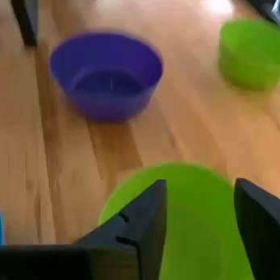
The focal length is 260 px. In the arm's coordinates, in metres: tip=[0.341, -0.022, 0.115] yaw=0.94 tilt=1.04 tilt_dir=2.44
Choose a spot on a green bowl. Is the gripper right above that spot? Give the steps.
Green bowl: at (182, 209)
Going straight down, the gripper lands at: (171, 266)
Gap right in the picture ≈ 0.008 m
Gap up in the picture ≈ 0.048 m
Picture right, in the arm's axes = (cos(yaw), sin(yaw)) = (cos(0.94), sin(0.94)) = (0.590, 0.808)
Picture up, in the arm's axes = (-sin(yaw), cos(yaw)) = (-0.808, 0.590)
Move = gap right × picture right + gap up × picture up = 0.008 × (0.590, 0.808) + 0.048 × (-0.808, 0.590) = (-0.034, 0.035) m
Goal = tip + move = (0.341, -0.022) + (-0.034, 0.035) = (0.307, 0.013) m
Distance to move = √((-0.034)² + 0.035²) = 0.049 m
Lined up (within 0.02 m)? 0.049 ≥ 0.02, so no
